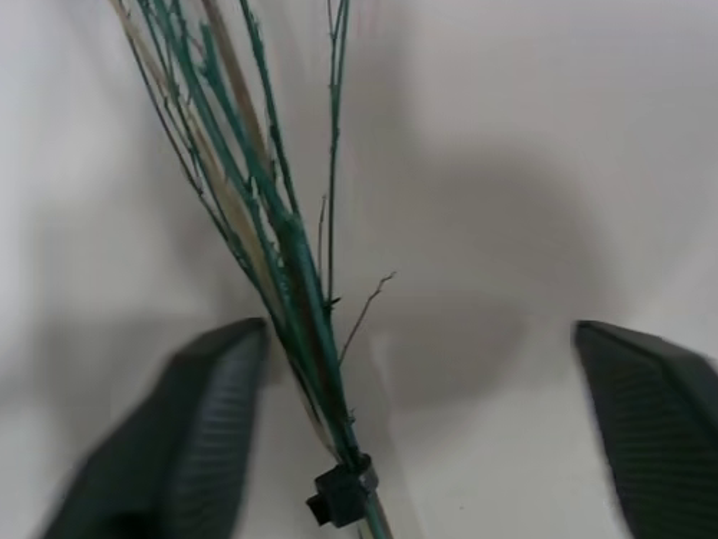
The distance between the camera and the spot at pixel x=9, y=341 comes out to 105 millimetres.
Relative to the camera, the spot at pixel x=529, y=189 sits at a depth of 110 millimetres.
Along the camera's viewing axis, the spot at pixel x=376, y=370 is 106 millimetres out.
Along the camera's viewing axis, the spot at pixel x=203, y=95 is 100 millimetres out.
